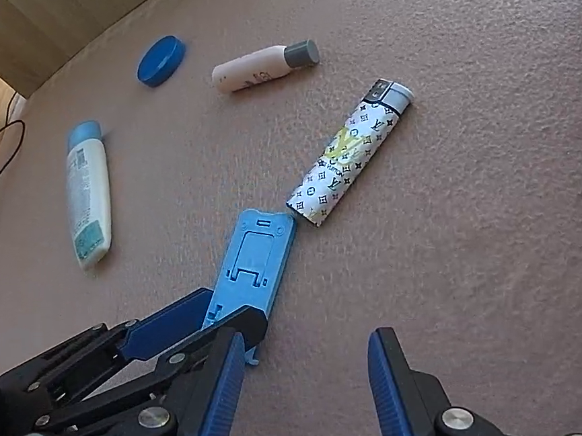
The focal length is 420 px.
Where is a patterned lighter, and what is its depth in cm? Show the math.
Position in the image: (371, 122)
Endpoints: (301, 215), (399, 84)
Size in the image = √((399 − 301)² + (215 − 84)²) = 164 px
Physical size ≈ 8.1 cm
Distance = focal length × physical size ÷ size in the image = 420 × 8.1 ÷ 164 = 20.7 cm
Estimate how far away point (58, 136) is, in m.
0.43
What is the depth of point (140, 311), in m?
0.26
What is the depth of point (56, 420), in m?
0.12
